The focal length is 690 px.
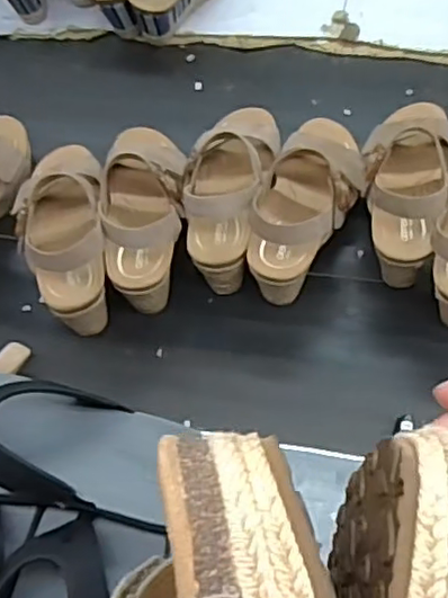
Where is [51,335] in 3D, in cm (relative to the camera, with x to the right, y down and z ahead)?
(-17.3, 3.5, 69.7)

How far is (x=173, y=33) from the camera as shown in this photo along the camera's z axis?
35.70 inches

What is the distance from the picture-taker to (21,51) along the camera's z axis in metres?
0.930

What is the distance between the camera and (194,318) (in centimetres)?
70.1

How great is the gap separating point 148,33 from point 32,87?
17.3 cm

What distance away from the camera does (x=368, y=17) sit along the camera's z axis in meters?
0.907

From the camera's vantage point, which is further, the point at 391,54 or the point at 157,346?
the point at 391,54

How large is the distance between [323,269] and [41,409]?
347 millimetres

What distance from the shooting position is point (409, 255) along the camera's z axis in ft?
2.032

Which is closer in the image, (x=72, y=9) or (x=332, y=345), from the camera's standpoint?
(x=332, y=345)

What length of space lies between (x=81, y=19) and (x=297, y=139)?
1.388 feet

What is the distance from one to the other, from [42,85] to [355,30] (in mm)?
415

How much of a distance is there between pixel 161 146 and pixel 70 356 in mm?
253

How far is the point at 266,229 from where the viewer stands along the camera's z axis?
0.606 m

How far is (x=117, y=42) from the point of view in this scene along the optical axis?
3.053 feet

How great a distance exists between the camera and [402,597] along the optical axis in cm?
17.3

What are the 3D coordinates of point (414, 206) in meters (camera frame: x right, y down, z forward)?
(0.167, -0.081, 0.592)

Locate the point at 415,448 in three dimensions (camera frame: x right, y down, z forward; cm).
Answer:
(5.3, 4.1, 19.0)

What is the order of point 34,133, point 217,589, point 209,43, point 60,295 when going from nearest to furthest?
1. point 217,589
2. point 60,295
3. point 34,133
4. point 209,43

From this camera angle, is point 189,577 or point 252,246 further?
point 252,246

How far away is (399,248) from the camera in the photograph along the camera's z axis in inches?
24.61

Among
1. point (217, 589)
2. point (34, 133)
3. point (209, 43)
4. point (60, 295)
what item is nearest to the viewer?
point (217, 589)

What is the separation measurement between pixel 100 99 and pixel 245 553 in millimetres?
775
